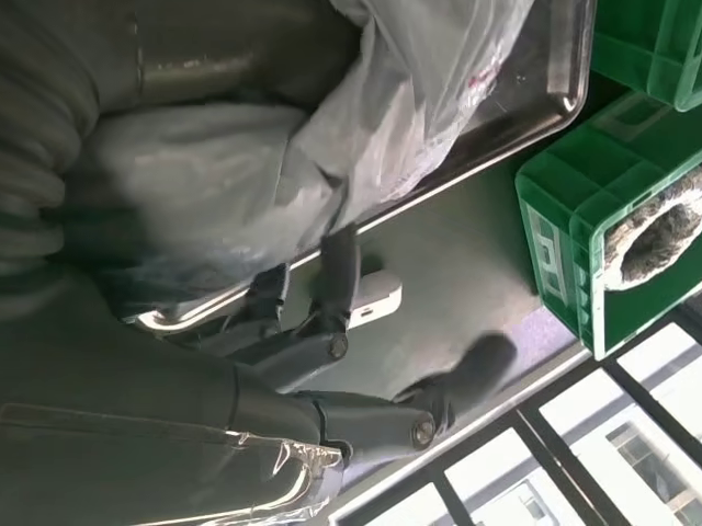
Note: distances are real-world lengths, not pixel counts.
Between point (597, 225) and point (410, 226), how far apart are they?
0.518ft

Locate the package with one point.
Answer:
(253,166)

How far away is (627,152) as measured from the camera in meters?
0.388

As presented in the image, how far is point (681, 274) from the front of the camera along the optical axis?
0.557m

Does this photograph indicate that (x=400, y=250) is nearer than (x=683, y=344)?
Yes

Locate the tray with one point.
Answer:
(550, 76)

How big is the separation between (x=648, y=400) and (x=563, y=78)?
2.321 metres

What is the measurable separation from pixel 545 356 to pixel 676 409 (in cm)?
61.1

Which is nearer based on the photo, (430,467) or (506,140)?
(506,140)

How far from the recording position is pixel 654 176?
362mm

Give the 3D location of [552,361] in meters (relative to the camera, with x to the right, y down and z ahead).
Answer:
(1.007, 0.491, 2.380)

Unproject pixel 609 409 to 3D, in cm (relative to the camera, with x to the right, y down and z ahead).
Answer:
(122.8, 69.7, 223.5)

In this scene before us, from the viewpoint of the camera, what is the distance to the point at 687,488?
195.6 centimetres

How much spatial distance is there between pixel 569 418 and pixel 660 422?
39.3cm

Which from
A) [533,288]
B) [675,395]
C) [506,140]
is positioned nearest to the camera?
[506,140]

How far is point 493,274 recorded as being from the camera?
55.0 centimetres

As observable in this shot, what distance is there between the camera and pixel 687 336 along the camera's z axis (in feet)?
7.405

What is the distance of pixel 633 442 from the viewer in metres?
2.129

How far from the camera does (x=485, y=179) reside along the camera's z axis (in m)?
0.443
